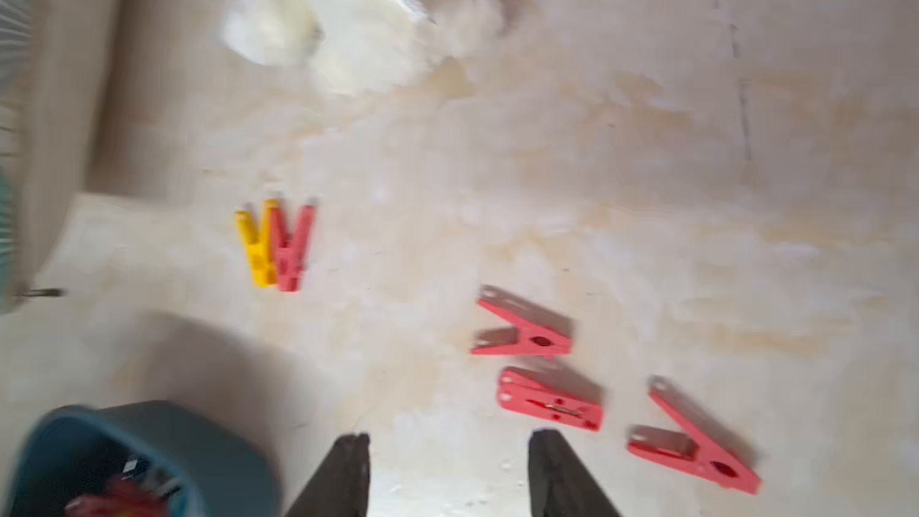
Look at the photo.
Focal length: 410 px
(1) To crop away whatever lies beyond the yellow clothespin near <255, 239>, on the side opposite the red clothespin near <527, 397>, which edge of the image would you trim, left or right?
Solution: Left.
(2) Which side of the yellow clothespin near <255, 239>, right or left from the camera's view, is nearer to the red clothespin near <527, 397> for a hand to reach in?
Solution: Right.
